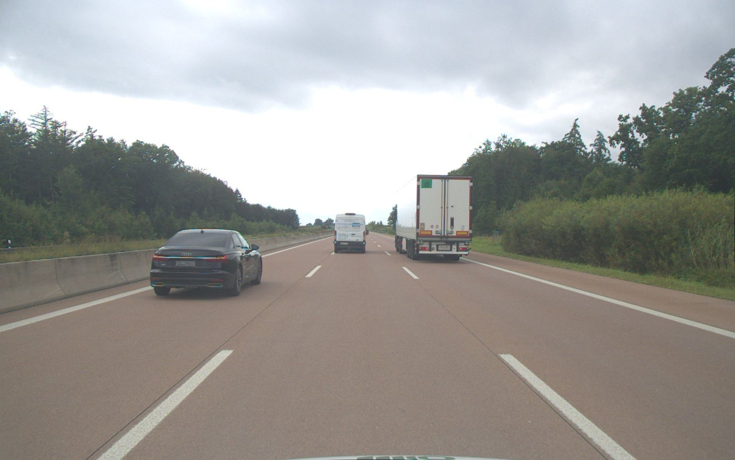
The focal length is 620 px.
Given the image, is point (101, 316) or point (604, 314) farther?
point (604, 314)

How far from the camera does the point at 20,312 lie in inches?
436

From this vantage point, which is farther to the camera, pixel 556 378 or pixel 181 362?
pixel 181 362

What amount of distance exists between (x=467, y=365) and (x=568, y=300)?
7457mm

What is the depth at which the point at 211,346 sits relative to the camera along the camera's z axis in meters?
8.07

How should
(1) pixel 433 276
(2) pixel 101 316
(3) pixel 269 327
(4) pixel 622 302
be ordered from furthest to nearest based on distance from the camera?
(1) pixel 433 276 → (4) pixel 622 302 → (2) pixel 101 316 → (3) pixel 269 327

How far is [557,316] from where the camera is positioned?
11.2 meters

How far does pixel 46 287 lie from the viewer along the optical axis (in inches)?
492

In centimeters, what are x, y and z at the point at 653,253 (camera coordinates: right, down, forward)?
(1232, 114, 2723)

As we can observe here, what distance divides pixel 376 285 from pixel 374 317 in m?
6.35

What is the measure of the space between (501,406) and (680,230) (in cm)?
2321

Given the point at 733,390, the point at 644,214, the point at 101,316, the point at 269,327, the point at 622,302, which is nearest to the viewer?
the point at 733,390

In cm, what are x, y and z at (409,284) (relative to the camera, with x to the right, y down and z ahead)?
(101, 155, 1744)

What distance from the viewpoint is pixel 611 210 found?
30809 mm

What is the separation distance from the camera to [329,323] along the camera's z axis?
10095mm

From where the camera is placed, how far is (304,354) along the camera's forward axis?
7.53 metres

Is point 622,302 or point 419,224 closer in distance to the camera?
point 622,302

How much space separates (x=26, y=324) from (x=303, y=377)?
5707mm

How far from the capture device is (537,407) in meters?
5.29

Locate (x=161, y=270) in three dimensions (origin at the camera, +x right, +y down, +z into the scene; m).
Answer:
(-3.69, 0.73, 10.77)

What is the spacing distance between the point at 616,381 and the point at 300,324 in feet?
16.8

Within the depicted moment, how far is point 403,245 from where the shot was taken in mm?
38238

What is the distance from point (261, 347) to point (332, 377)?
74.8 inches
